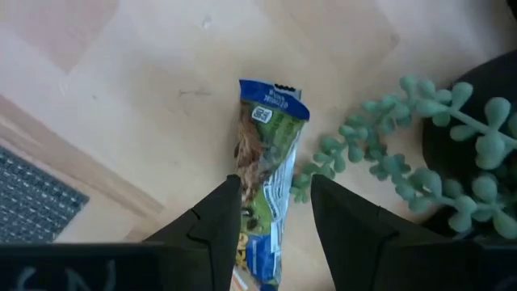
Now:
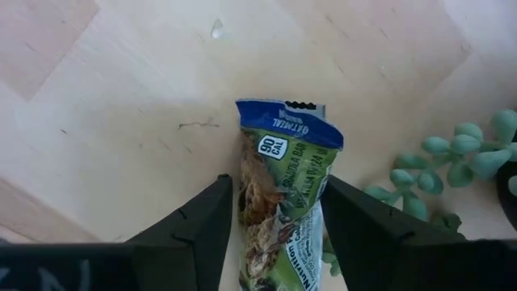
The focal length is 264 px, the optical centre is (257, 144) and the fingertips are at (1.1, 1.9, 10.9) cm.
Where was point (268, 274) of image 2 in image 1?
[249, 204]
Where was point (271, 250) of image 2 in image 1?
[252, 187]
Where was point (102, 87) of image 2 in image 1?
[122, 65]
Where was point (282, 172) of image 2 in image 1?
[266, 132]
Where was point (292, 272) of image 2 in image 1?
[266, 205]
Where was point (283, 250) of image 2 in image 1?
[261, 189]
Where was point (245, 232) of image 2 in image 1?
[236, 171]
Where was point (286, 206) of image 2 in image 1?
[266, 156]
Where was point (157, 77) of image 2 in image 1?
[163, 57]
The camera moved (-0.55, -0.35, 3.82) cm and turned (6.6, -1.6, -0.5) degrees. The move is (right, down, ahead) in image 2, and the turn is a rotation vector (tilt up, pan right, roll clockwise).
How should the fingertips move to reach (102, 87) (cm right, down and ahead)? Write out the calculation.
In image 1: (122, 65)
Lens distortion: small
Corrected for the turn = (122, 65) rotated by (-6.6, 1.6, 0.5) degrees = (135, 97)
Shift in x = 135 − 102 = 33 px
Pixels from centre = 135 − 257 = -122 px
Depth = (focal length × move right − pixels from centre × move ahead) ÷ shift = (264 × (-0.55) − (-122) × 3.82) ÷ 33 = (-145.2 − (-466.04)) ÷ 33 = 320.84 ÷ 33 = 9.7 cm
Right of the camera = (x − centre x) × depth ÷ focal length = (102 − 257) × 9.7 ÷ 264 = -5.7 cm
Down from the camera = (y − centre y) × depth ÷ focal length = (87 − 144) × 9.7 ÷ 264 = -2.1 cm
Offset = (right, down, depth) − fingertips = (-5.7, -2.1, 9.7) − (1.1, 1.9, 10.9) = (-6.8, -4.0, -1.2) cm
If I closed now, would that point be between the fingertips? no
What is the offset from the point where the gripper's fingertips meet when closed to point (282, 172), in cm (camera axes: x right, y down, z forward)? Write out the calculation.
In image 1: (266, 132)
Lens distortion: small
Corrected for the turn = (266, 132) rotated by (-6.6, 1.6, 0.5) degrees = (273, 163)
Shift in x = 273 − 282 = -9 px, too small to triangulate
Estimated depth ≈ 8.8 cm
Right of the camera = (x − centre x) × depth ÷ focal length = (282 − 257) × 8.8 ÷ 264 = 0.8 cm
Down from the camera = (y − centre y) × depth ÷ focal length = (172 − 144) × 8.8 ÷ 264 = 0.9 cm
Offset = (right, down, depth) − fingertips = (0.8, 0.9, 8.8) − (1.1, 1.9, 10.9) = (-0.3, -1.0, -2.1) cm
If I closed now, would that point be between the fingertips? maybe
